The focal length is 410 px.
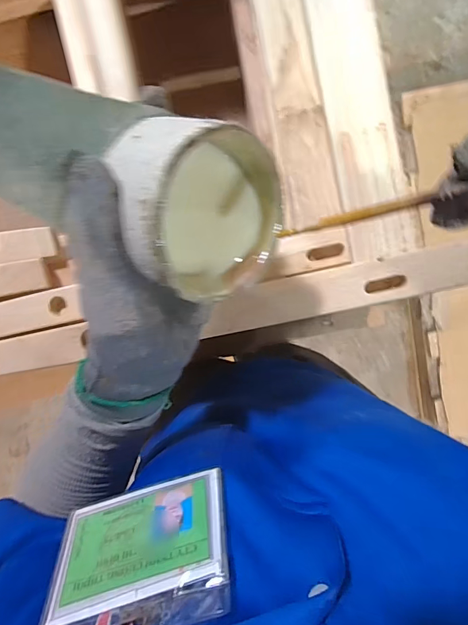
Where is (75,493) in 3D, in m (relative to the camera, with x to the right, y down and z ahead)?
(-0.116, 0.132, 0.294)

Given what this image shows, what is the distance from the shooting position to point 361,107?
0.287 m

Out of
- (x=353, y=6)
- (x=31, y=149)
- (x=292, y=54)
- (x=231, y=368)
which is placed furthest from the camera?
(x=231, y=368)

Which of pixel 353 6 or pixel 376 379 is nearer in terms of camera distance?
pixel 353 6

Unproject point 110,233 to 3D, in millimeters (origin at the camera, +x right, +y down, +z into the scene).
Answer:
(-54, -34, 182)

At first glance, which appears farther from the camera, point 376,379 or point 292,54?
point 376,379

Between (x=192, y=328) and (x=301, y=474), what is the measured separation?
0.113 m

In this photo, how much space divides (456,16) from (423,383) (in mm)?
1161

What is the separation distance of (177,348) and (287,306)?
0.095 metres

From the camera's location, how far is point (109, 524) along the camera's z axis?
23.5 cm

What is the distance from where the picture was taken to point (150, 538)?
22.0 centimetres

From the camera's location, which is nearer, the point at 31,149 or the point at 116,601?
the point at 31,149

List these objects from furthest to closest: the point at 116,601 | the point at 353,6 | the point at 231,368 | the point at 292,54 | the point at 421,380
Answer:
1. the point at 421,380
2. the point at 231,368
3. the point at 292,54
4. the point at 353,6
5. the point at 116,601

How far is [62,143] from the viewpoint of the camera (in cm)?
18.1

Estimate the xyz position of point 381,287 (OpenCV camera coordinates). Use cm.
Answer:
(10.9, -1.8, 29.7)

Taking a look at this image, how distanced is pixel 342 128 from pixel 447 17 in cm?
141.8

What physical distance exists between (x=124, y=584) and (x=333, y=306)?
8.41 inches

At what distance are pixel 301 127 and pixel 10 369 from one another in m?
0.326

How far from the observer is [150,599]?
19.3cm

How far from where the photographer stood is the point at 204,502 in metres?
0.229

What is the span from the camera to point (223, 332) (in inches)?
12.05

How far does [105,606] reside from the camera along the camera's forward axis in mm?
197

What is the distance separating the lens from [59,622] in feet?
0.656
